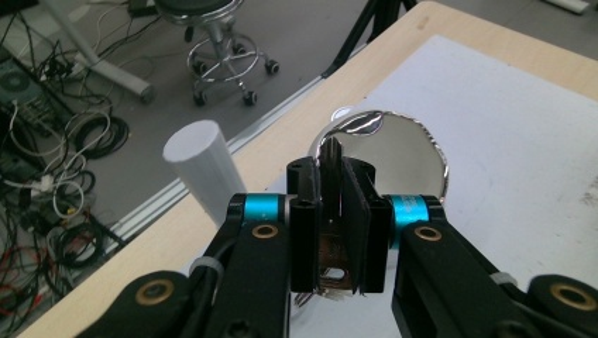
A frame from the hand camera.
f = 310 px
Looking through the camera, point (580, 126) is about 39.8cm away.
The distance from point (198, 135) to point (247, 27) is 173.1cm.
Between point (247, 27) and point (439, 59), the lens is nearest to point (439, 59).
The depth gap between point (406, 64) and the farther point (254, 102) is 87.5cm.
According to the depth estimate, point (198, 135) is 10.1cm from the camera.
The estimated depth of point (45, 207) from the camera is 110.8cm.
